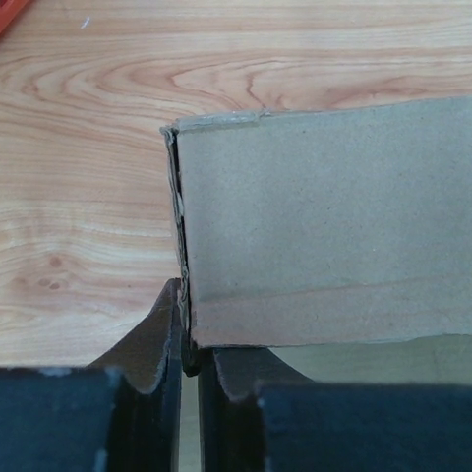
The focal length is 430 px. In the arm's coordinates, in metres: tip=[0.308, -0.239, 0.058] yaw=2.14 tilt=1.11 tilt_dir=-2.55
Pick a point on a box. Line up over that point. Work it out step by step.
Box: pixel (397, 221)
Going straight down, the gripper lands at: (191, 289)
Gap right in the image ≈ 0.048 m
Gap up in the image ≈ 0.011 m
Image right, in the arm's axes = (cos(yaw), sin(yaw)) = (cos(2.14), sin(2.14)) = (-0.539, 0.842)
Image up, in the arm's axes = (-sin(yaw), cos(yaw)) = (-0.842, -0.539)
Move = gap right × image right + gap up × image up = 0.048 × (-0.539, 0.842) + 0.011 × (-0.842, -0.539) = (-0.035, 0.034) m
Goal = tip + move = (0.308, -0.239) + (-0.035, 0.034) = (0.273, -0.205) m
Length of the move = √((-0.035)² + 0.034²) = 0.049 m
Already lined up (within 0.02 m)? 0.049 ≥ 0.02, so no
